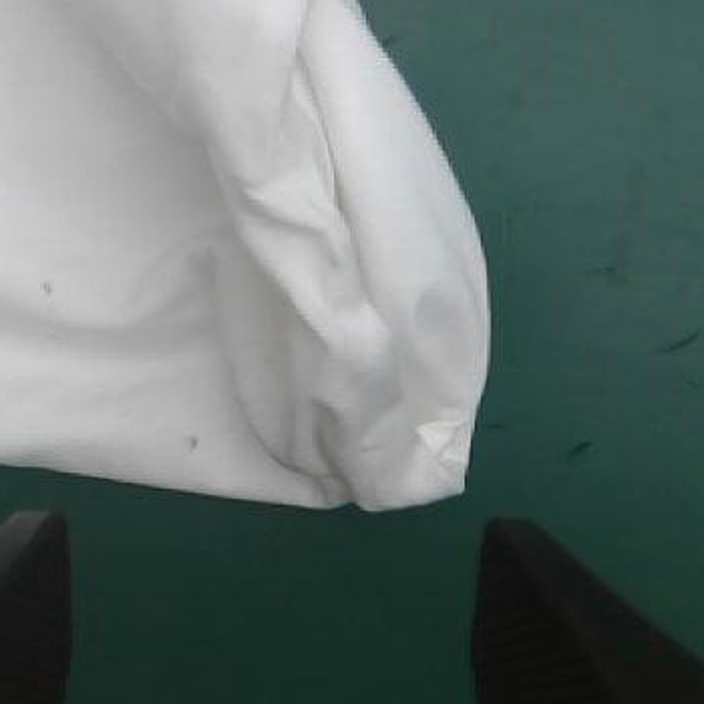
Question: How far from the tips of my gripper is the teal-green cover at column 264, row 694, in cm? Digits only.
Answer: 13.3

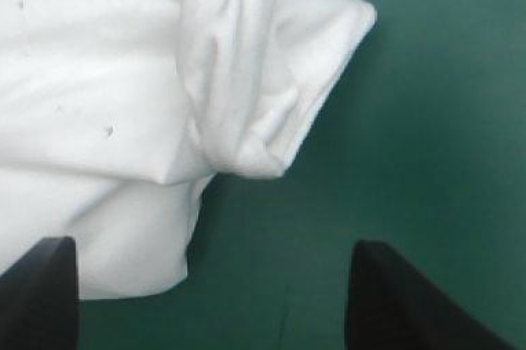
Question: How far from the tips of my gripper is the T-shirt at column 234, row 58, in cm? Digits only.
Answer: 6.1

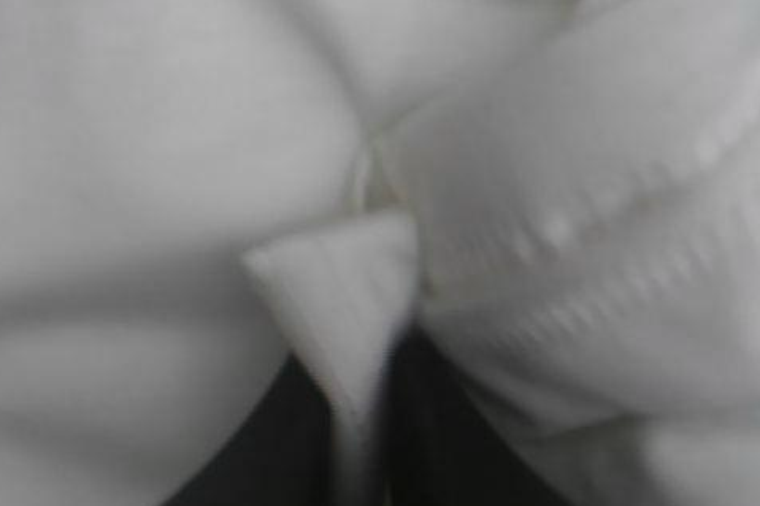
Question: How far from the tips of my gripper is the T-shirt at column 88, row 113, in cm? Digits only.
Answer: 6.0

